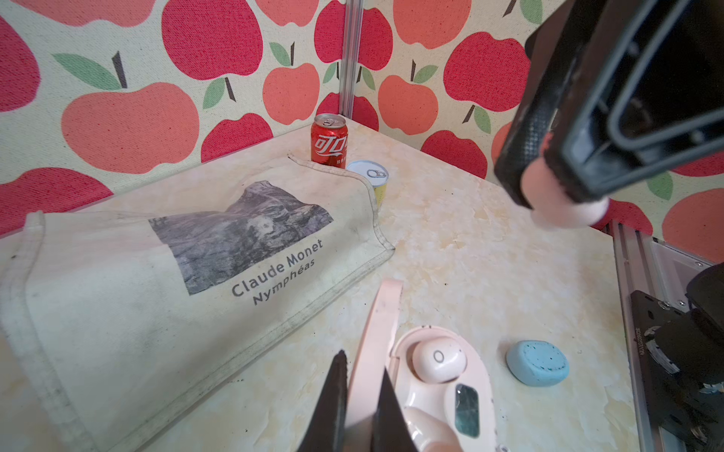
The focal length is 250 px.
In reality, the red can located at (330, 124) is 6.0 centimetres wide.
